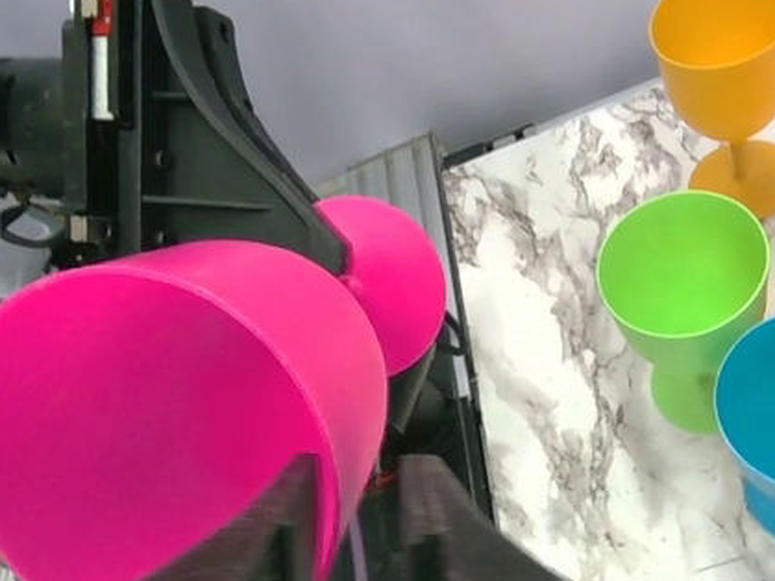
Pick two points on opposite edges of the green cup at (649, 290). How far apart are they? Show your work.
True size: about 8.0 cm
Edges: (596, 269), (745, 329)
Size in the image = sqrt((745 - 596)^2 + (329 - 269)^2) = 161 px
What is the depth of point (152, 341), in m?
0.177
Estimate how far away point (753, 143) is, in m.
0.546
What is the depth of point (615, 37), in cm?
61.5
